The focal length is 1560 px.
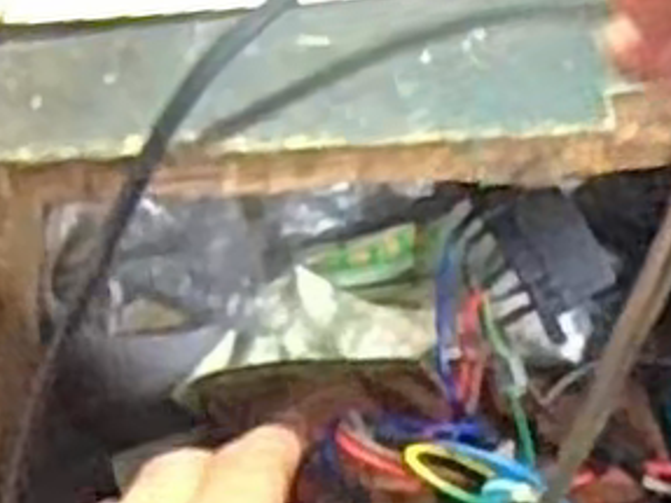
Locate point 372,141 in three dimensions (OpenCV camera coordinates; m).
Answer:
(0.009, -0.028, 0.401)

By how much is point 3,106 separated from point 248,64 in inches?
2.64

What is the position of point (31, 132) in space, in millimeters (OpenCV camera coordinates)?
(-78, -31, 398)

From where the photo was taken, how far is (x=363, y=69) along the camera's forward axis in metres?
0.424

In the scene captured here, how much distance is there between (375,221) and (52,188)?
0.197m

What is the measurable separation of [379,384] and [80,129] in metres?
0.168

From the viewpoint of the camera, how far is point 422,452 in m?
0.430

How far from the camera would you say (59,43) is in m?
0.424

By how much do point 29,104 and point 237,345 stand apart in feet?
0.498

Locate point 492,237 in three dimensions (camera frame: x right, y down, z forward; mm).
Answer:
(47, -4, 481)

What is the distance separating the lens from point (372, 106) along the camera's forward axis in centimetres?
41.0

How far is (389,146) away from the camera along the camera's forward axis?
15.86 inches

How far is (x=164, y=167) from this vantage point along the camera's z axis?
0.394 meters

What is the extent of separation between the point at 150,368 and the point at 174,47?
140 mm

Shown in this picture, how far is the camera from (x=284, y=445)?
0.418 metres

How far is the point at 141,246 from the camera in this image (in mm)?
540

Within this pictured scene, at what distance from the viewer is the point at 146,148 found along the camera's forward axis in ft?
1.288
